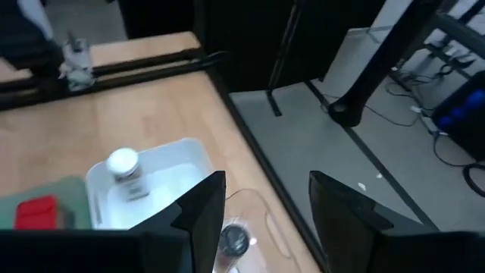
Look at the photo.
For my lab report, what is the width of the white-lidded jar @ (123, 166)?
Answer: 4.3 centimetres.
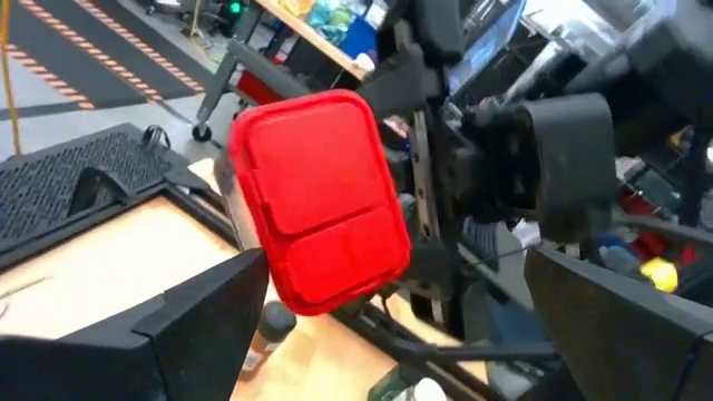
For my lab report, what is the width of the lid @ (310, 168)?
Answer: 4.6 centimetres.
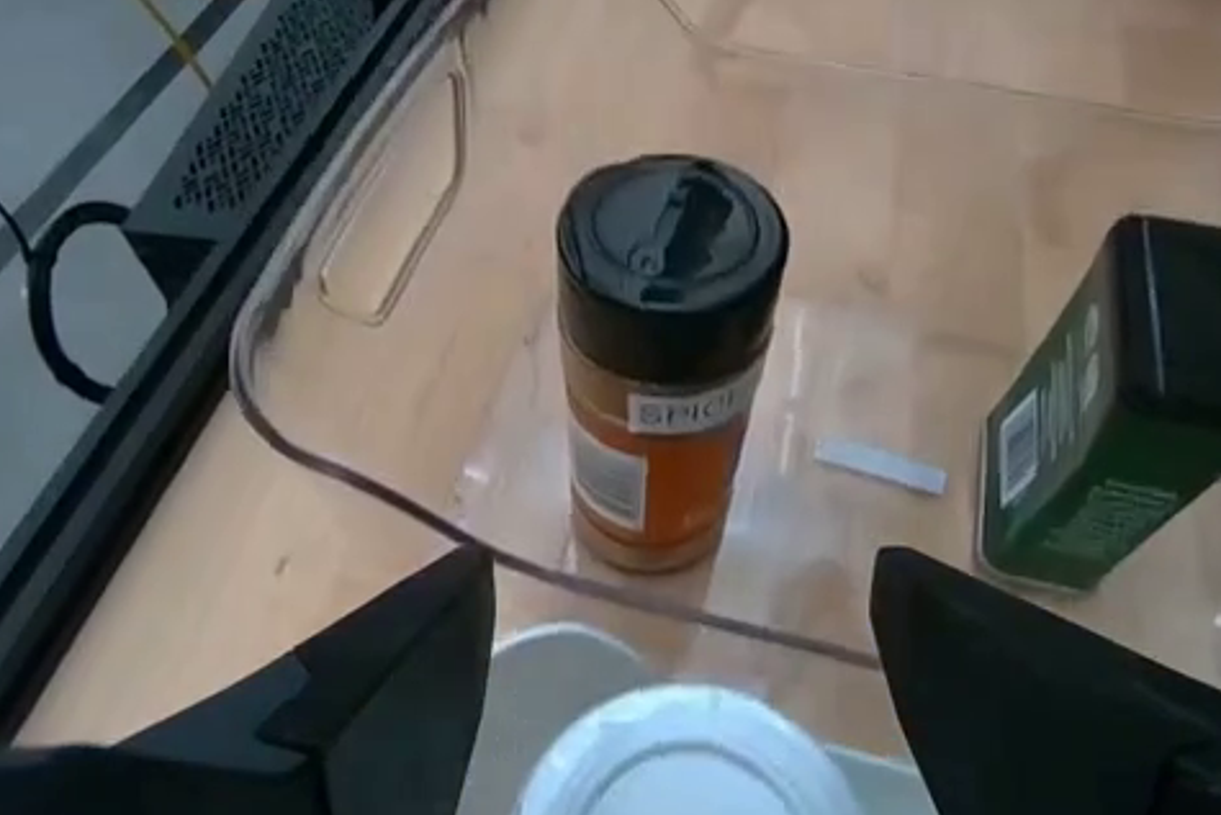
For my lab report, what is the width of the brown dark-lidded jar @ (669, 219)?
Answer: 4.0 centimetres.
